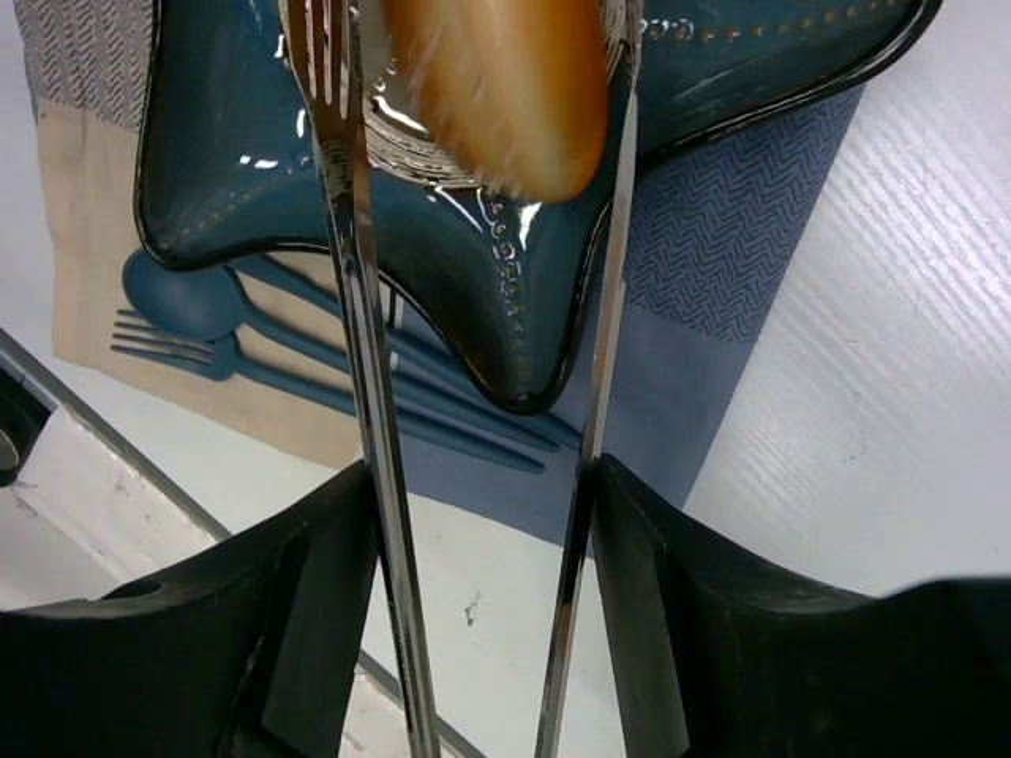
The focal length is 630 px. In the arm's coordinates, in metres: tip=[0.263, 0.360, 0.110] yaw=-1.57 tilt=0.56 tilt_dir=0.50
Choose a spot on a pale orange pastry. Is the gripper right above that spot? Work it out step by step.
Pale orange pastry: at (507, 75)
Going straight down, the gripper lands at: (531, 397)
Gap right in the picture: about 0.001 m
Gap up in the picture: about 0.085 m
Picture right, in the arm's axes = (cos(yaw), sin(yaw)) = (cos(-1.57), sin(-1.57)) = (0.001, -1.000)
Picture up, in the arm's axes = (-sin(yaw), cos(yaw)) = (1.000, 0.001)
Move = gap right * picture right + gap up * picture up = 0.001 * (0.001, -1.000) + 0.085 * (1.000, 0.001) = (0.085, -0.001) m
Target = tip + move = (0.263, 0.360) + (0.085, -0.001) = (0.348, 0.359) m
Length of the move = sqrt(0.085^2 + (-0.001)^2) = 0.085 m
Lined up (within 0.02 m)? 0.085 >= 0.02, so no
